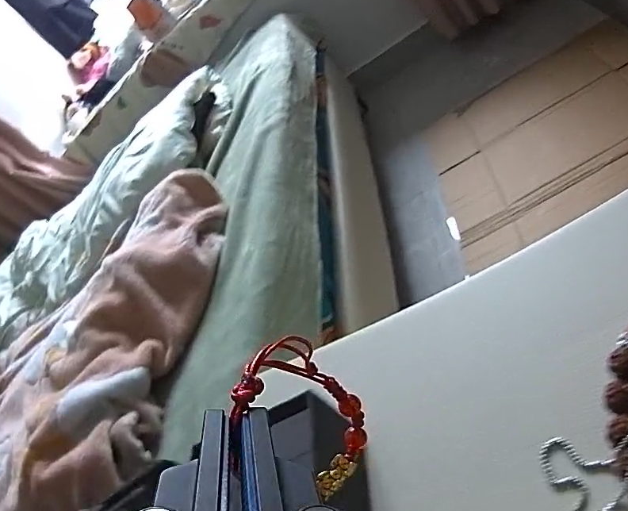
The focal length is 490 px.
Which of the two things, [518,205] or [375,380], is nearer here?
[375,380]

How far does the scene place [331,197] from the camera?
0.90 m

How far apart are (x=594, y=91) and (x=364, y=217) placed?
2.152 feet

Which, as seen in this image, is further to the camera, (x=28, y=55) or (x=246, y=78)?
(x=28, y=55)

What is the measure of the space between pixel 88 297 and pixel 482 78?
1.21 metres

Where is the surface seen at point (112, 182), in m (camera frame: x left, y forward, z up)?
(0.413, 0.951, 0.160)

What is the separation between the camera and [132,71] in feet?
5.59

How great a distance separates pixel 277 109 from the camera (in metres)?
0.90

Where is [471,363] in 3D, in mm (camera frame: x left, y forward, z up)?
(-99, 287, -64)

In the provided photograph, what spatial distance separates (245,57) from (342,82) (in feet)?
1.02

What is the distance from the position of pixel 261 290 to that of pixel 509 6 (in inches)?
58.20

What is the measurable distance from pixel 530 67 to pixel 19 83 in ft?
7.20

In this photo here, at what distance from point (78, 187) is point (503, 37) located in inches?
67.91

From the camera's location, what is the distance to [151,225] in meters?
0.68

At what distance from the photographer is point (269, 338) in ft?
1.59

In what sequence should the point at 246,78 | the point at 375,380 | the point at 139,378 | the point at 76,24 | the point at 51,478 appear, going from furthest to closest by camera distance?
1. the point at 76,24
2. the point at 246,78
3. the point at 139,378
4. the point at 51,478
5. the point at 375,380

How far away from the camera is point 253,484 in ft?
0.29

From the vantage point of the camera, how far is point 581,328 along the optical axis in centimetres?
24.9

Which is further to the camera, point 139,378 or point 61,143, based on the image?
point 61,143

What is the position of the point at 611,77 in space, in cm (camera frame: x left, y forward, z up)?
(-72.1, 95.0, 42.8)

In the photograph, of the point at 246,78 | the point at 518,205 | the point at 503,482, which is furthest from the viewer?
the point at 246,78

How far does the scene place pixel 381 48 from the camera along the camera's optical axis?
5.419ft

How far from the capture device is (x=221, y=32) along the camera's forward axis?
158.7 centimetres
